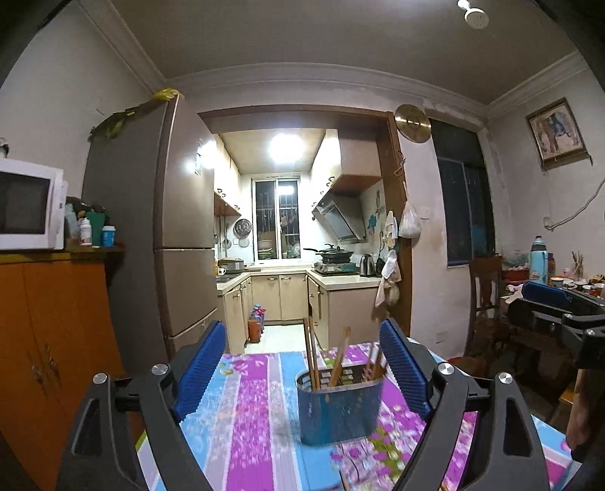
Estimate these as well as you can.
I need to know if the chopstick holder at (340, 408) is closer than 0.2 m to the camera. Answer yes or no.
No
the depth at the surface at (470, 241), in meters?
Estimated at 1.696 m.
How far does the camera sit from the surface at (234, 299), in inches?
About 79.9 in from the camera.
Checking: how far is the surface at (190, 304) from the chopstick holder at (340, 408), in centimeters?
Roughly 85.7 cm in a straight line.
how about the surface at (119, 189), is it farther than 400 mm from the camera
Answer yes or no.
Yes
